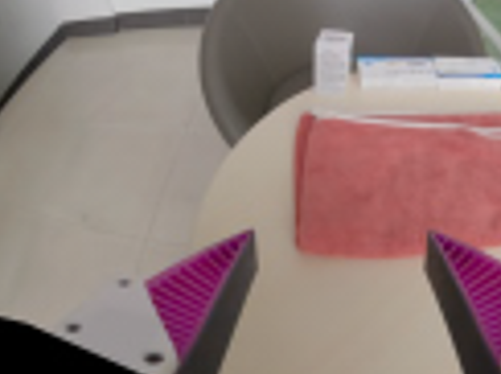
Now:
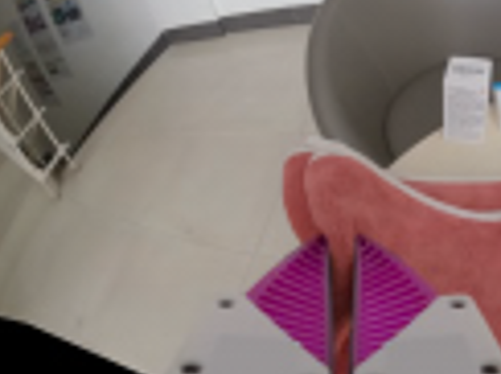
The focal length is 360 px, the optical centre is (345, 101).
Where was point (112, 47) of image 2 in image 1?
[14, 36]
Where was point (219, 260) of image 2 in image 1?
[113, 246]
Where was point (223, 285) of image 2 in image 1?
[118, 267]
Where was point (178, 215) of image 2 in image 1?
[73, 203]
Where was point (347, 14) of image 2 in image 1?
[239, 10]
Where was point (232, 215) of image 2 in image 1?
[122, 203]
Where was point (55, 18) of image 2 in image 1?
out of view
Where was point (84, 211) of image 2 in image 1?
out of view
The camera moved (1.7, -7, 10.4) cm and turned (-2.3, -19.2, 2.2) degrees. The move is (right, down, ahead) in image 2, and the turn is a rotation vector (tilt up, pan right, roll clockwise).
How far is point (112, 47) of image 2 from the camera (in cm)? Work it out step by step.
Match in image 1: (14, 36)
Lens distortion: too large to triangulate
Estimated depth: about 293.2 cm
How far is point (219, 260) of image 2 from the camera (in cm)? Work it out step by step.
Match in image 1: (113, 246)
Lens distortion: too large to triangulate
Estimated depth: about 114.1 cm
